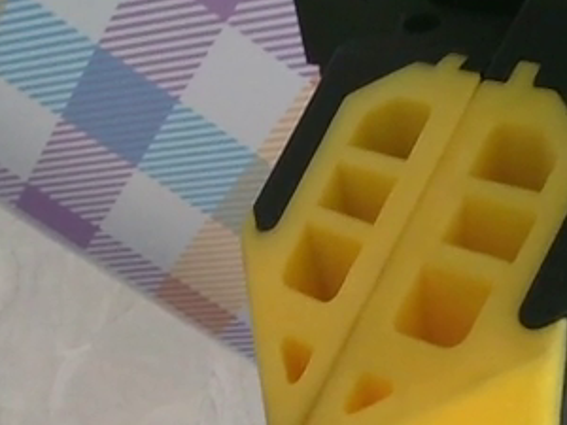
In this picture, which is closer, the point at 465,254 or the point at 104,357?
the point at 465,254

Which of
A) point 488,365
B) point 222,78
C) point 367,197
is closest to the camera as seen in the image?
point 488,365

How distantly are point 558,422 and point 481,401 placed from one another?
16mm

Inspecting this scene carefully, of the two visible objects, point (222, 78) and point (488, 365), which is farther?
point (222, 78)

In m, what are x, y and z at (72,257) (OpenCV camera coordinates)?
(-0.204, 0.044, 0.712)

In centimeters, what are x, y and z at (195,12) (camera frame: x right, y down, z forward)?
(-7.7, -17.3, 66.8)

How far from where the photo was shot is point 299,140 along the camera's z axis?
119mm

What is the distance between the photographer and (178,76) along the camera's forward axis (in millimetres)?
698

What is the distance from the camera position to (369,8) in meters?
0.142

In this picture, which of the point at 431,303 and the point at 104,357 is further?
the point at 104,357

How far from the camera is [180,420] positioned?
64.1 centimetres

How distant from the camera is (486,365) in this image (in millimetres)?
91

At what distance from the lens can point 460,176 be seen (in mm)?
105

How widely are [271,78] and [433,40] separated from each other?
0.572 m

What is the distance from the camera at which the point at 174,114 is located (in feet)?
2.349

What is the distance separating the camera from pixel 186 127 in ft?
2.364

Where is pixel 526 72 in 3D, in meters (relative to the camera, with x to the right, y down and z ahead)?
(0.034, -0.020, 0.109)

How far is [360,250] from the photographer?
10.7 centimetres

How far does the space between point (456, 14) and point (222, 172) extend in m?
0.616

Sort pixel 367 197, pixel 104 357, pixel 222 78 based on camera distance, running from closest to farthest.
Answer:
pixel 367 197
pixel 104 357
pixel 222 78

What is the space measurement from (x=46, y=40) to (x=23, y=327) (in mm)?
270

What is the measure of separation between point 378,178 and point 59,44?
64.7 cm

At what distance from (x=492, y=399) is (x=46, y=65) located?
0.689 m
